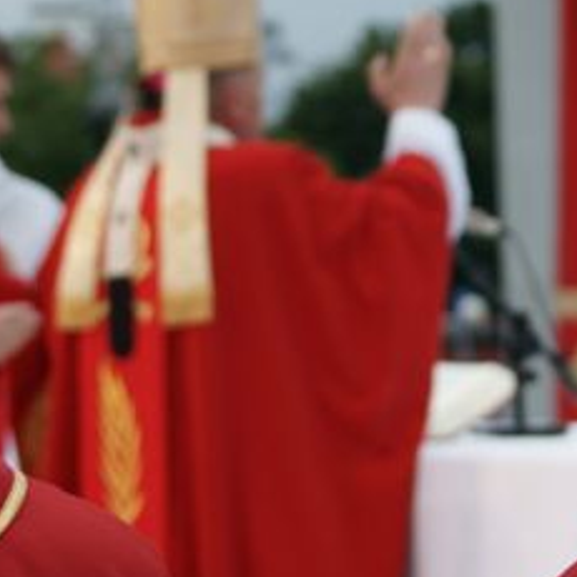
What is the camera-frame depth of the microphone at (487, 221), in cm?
976.5
